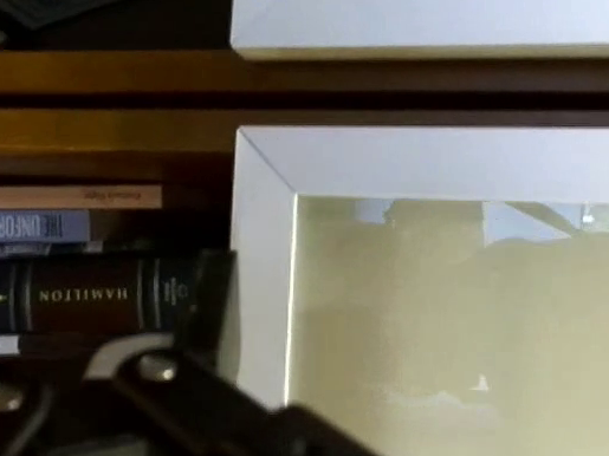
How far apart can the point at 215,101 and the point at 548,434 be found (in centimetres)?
17.3

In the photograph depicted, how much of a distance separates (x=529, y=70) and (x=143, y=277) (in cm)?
27.5

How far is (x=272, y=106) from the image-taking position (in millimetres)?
326

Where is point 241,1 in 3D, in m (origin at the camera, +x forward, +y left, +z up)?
(0.297, 0.022, 0.079)

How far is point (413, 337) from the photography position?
0.311 m

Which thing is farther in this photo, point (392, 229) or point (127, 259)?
point (127, 259)

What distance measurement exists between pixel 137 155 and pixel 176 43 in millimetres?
428

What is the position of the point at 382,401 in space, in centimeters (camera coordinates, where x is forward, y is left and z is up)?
(31.3, -2.8, -6.2)

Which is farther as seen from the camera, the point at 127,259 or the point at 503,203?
the point at 127,259

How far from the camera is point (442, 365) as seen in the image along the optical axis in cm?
31.1

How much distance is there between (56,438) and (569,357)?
0.760 ft

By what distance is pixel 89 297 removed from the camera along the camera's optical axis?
0.502m

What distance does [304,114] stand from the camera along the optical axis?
1.033 ft

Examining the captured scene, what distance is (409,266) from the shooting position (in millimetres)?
307

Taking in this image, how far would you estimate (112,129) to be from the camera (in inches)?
13.28

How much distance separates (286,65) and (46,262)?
25.4 cm

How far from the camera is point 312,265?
11.99 inches

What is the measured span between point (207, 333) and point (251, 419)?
1.20 inches

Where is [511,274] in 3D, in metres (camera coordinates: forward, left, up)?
(0.305, -0.073, -0.016)

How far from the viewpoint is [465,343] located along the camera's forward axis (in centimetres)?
31.0

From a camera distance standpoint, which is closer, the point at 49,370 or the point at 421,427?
the point at 421,427
